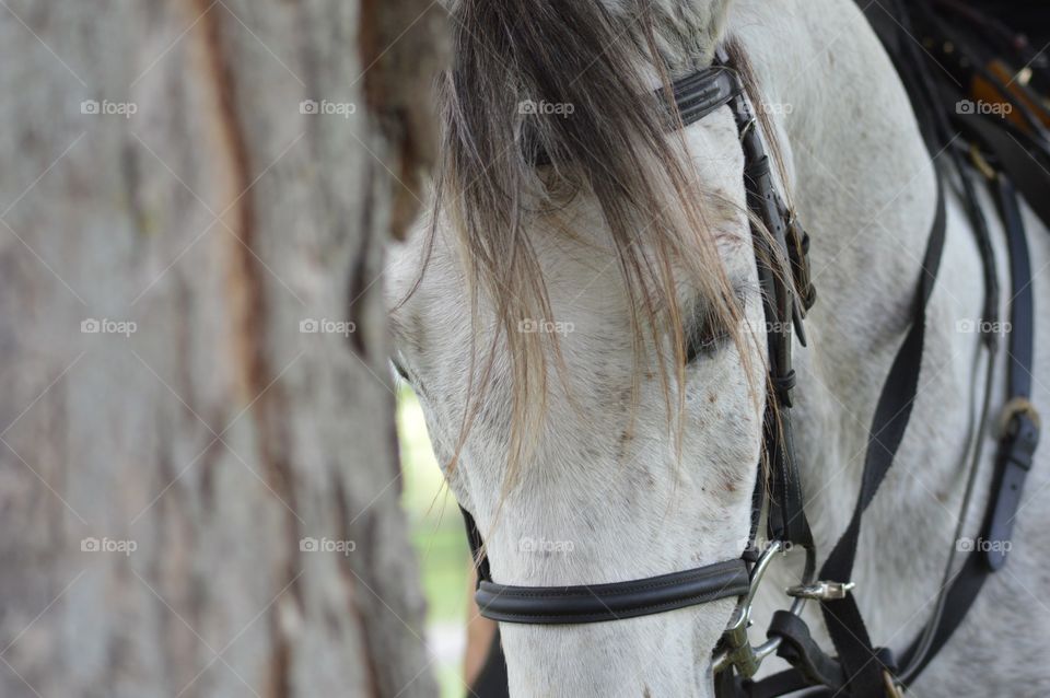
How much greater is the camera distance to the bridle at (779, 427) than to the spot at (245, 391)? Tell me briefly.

by 36.3 centimeters

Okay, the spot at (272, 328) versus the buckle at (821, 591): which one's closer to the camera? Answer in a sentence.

I'd say the spot at (272, 328).

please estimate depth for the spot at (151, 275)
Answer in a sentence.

It's roughly 49.3 centimeters from the lens.

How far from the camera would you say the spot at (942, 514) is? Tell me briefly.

Estimated at 99.5 centimeters.

